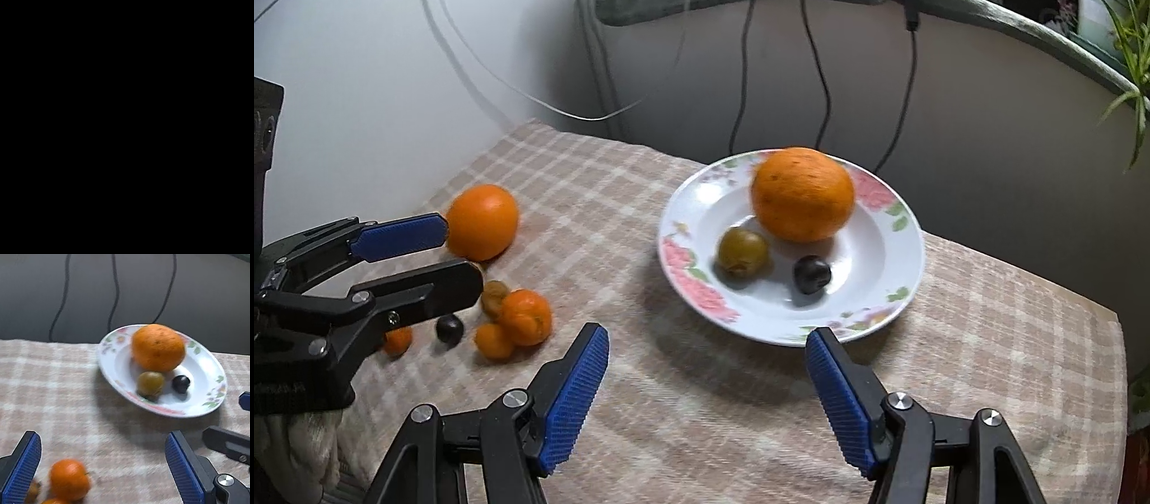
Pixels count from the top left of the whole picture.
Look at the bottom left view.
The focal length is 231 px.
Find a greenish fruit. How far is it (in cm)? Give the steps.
Pixel: (150, 381)
Opposite edges: (136, 381), (162, 388)
Apparent span = √((162 − 136)² + (388 − 381)²) = 27 px
Physical span ≈ 3.2 cm
Distance from the camera = focal length × physical span ÷ apparent span = 231 × 3.2 ÷ 27 = 27.4 cm
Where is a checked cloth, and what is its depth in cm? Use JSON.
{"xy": [69, 388], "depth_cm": 28.0}
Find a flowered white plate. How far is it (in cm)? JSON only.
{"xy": [209, 372], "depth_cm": 30.5}
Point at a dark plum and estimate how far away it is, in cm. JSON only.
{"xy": [181, 384], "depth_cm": 28.3}
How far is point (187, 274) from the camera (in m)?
0.416
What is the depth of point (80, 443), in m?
0.227
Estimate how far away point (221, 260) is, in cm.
39.1
